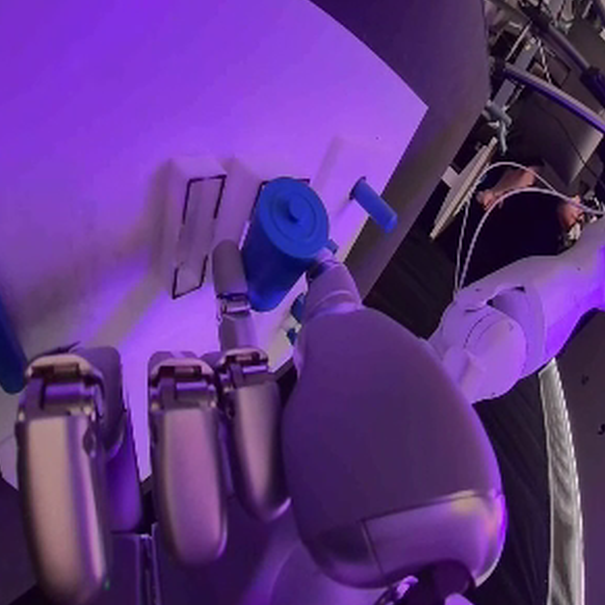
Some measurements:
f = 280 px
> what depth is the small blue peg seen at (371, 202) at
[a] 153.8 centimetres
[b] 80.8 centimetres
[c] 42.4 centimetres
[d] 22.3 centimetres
[d] 22.3 centimetres
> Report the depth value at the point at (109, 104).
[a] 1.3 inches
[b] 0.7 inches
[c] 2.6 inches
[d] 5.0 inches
[c] 2.6 inches
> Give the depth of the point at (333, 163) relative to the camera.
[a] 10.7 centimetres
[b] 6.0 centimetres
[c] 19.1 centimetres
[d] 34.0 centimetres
[c] 19.1 centimetres
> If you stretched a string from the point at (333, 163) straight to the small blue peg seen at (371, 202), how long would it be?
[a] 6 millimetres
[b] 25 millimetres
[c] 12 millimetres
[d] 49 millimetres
[d] 49 millimetres
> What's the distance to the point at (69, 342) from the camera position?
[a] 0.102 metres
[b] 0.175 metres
[a] 0.102 metres
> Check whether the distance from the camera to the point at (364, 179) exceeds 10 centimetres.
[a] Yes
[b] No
[a] Yes
